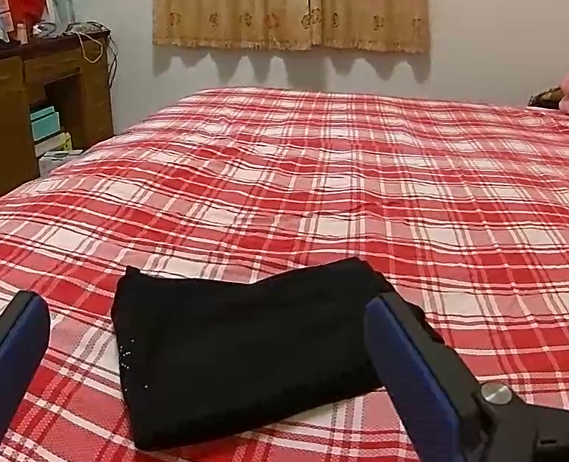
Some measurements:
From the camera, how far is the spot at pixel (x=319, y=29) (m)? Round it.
About 2.13 m.
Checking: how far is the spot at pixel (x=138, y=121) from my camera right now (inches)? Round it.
About 104 in from the camera.
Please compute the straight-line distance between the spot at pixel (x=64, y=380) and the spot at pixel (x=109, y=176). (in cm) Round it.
roughly 44 cm
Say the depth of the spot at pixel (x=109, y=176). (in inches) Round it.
About 28 in from the camera.
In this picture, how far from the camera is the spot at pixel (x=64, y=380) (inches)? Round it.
Roughly 13 in.
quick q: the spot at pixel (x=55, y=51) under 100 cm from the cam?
No
